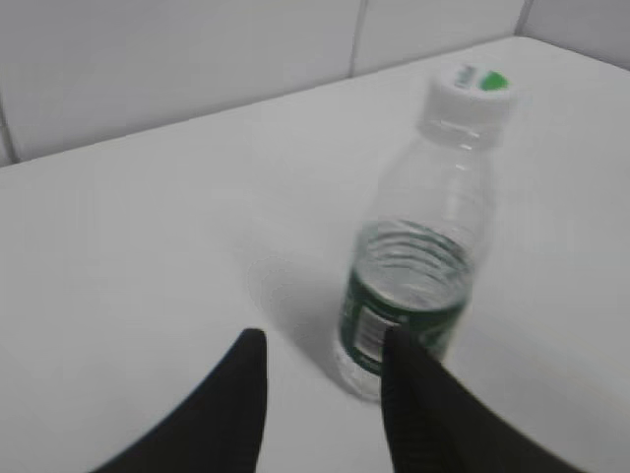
To center on the cap at [472, 99], the arm must translate right.
The lateral offset of the bottle at [418, 267] from the gripper fingertips is 4.0cm right.
To bring the jaws onto the cap at [472, 99] vertically in the wrist view, the gripper should travel 5.2cm up.
